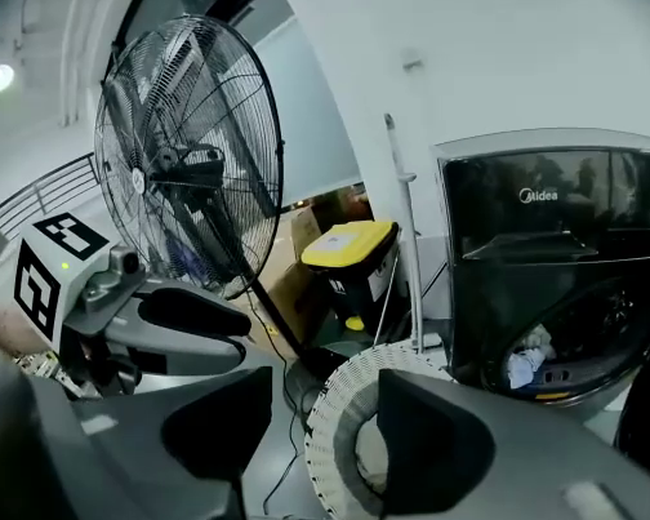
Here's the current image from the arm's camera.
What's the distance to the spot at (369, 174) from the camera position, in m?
around 0.897 m
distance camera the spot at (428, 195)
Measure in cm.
around 83.9 cm
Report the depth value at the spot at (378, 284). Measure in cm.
around 89.1 cm
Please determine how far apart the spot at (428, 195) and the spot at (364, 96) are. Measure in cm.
around 53.8 cm
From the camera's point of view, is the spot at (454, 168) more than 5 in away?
yes
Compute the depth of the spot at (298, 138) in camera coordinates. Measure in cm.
around 126.4 cm
